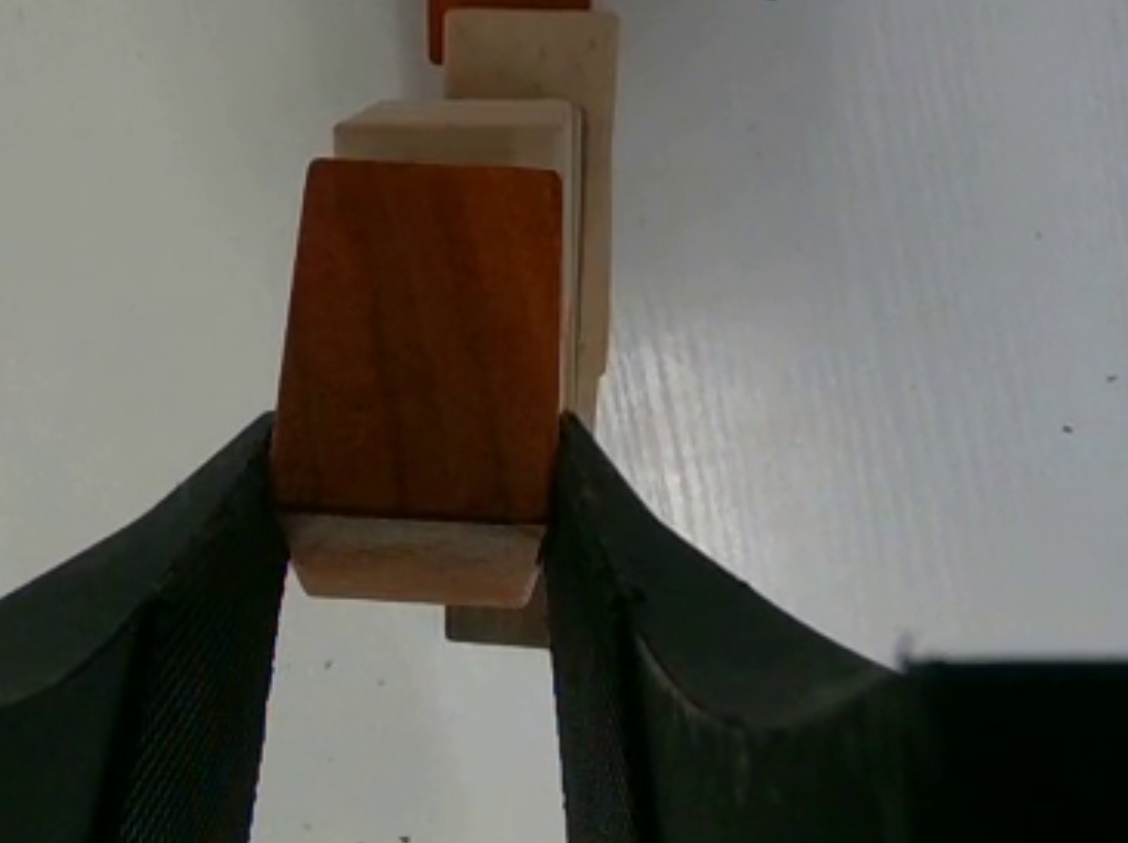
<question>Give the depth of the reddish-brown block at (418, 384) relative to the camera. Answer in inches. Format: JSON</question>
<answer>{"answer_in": 5.1}</answer>
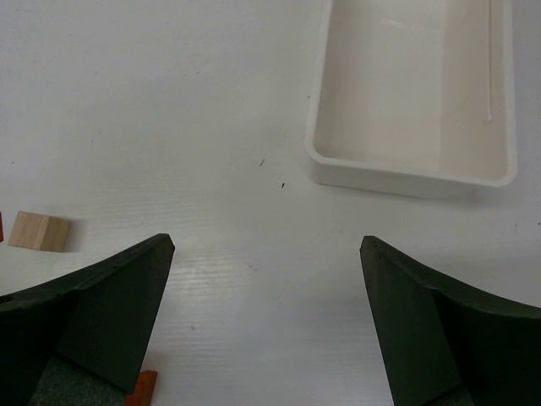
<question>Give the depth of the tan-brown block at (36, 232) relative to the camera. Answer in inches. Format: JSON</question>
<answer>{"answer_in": 10.8}</answer>
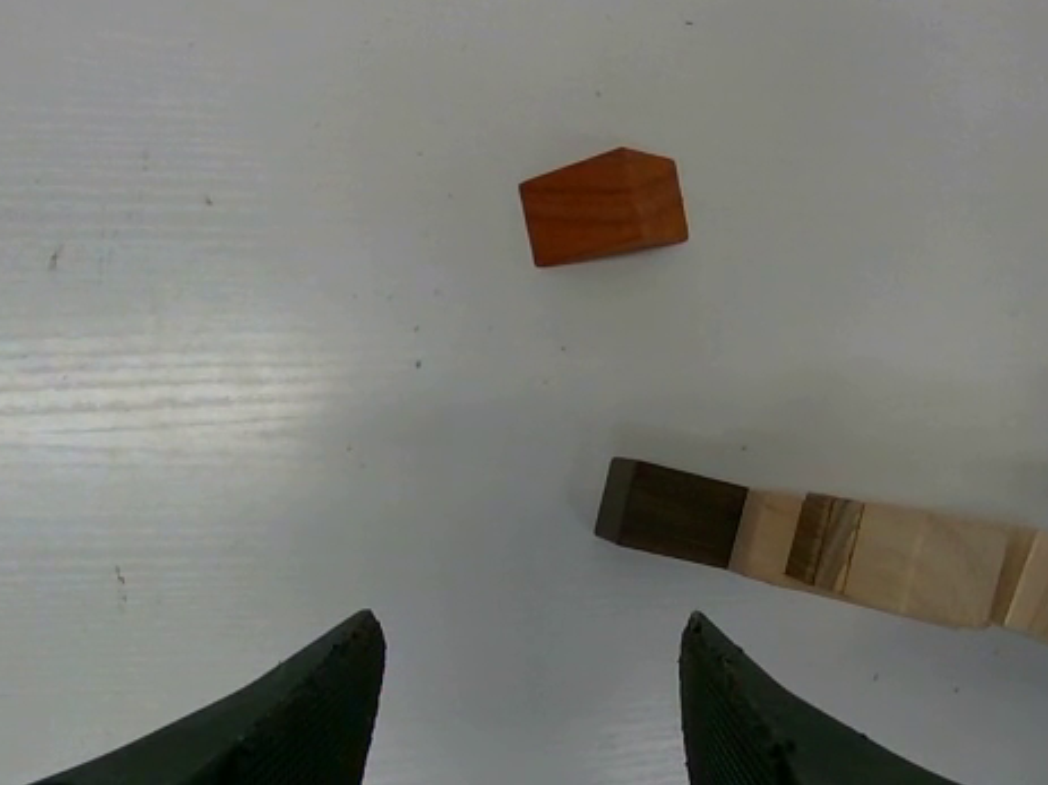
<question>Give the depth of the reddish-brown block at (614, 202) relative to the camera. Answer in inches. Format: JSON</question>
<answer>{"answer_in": 11.5}</answer>
